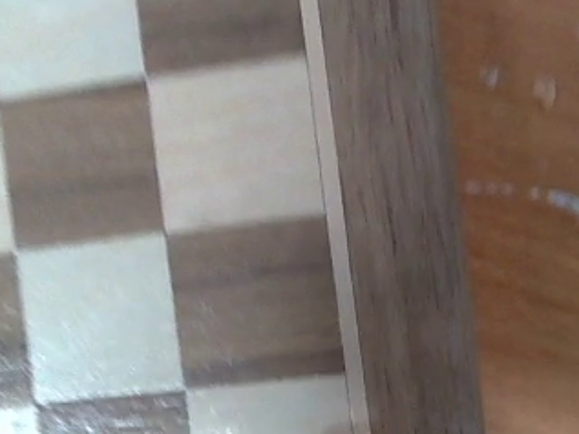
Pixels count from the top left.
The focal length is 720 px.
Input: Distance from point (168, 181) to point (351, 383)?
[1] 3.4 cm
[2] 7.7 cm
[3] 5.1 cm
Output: 3
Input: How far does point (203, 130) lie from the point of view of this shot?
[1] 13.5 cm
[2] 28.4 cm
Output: 1
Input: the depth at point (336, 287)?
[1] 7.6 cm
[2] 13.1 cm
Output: 2
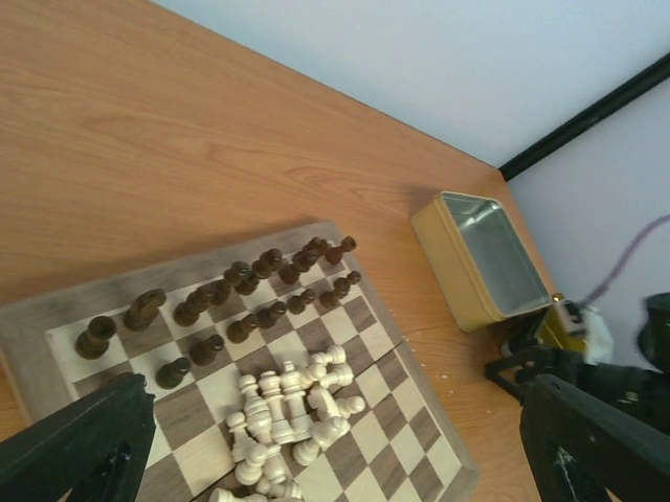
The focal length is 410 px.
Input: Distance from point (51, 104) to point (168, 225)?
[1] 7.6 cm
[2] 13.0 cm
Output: 2
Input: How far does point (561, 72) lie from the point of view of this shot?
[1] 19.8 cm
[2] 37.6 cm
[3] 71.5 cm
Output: 3
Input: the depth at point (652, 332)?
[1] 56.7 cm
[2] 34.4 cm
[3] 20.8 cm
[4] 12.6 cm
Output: 2
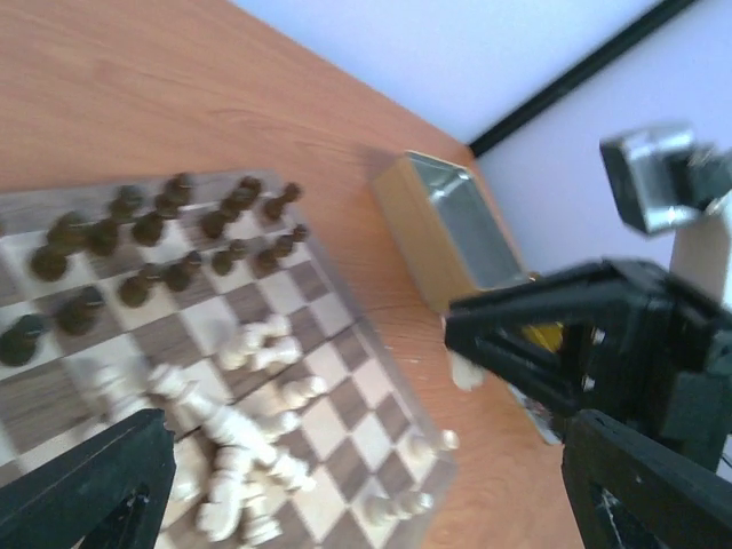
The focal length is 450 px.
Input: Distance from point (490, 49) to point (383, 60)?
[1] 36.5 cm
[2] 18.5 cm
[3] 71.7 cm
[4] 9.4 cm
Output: 2
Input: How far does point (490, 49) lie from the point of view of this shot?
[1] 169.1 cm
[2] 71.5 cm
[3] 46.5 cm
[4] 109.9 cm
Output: 2
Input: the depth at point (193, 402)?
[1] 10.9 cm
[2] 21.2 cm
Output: 2
